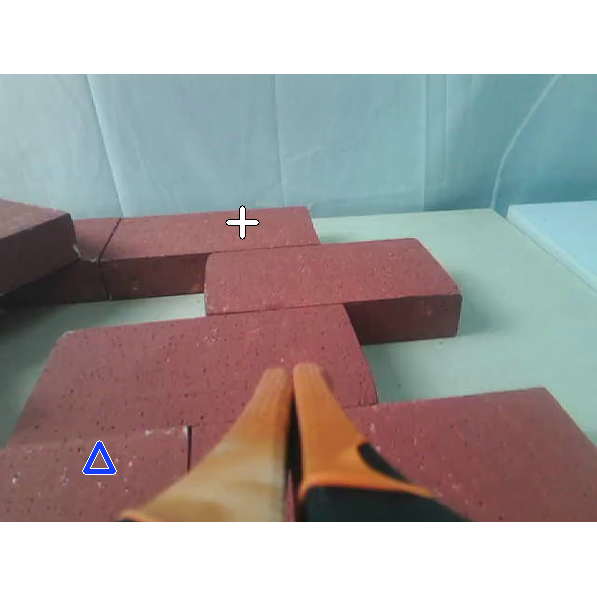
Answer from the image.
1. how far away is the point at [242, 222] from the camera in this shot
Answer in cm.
About 56.0 centimeters.
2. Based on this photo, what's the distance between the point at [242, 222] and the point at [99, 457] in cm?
Estimated: 34.1 centimeters.
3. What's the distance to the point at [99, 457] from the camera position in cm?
Around 27.0 centimeters.
